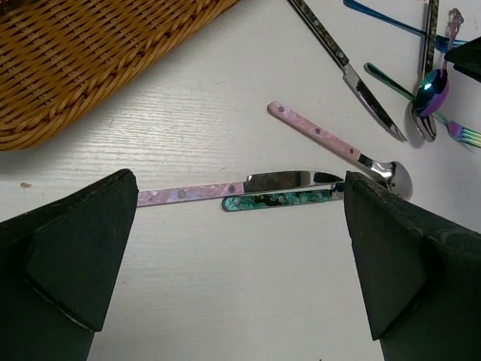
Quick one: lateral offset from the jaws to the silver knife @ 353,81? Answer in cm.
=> Approximately 12.0 centimeters to the right.
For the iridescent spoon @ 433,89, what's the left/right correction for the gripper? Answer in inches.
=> I'd say 9.0 inches to the right.
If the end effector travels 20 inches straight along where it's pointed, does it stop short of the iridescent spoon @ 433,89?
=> nope
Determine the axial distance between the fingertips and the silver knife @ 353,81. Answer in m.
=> Approx. 0.240 meters.
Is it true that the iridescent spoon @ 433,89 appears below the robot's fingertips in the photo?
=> Nope.
